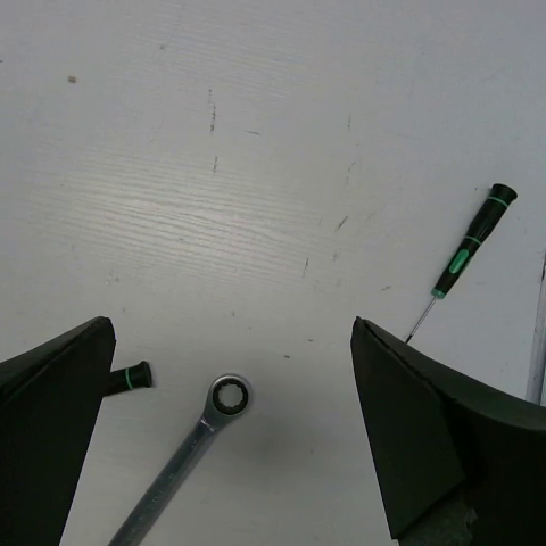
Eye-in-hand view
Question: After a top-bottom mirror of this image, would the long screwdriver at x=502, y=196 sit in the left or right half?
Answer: right

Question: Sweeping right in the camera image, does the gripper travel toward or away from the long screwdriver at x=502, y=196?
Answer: toward

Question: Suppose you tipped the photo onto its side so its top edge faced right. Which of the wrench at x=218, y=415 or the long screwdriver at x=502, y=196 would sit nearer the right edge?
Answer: the long screwdriver

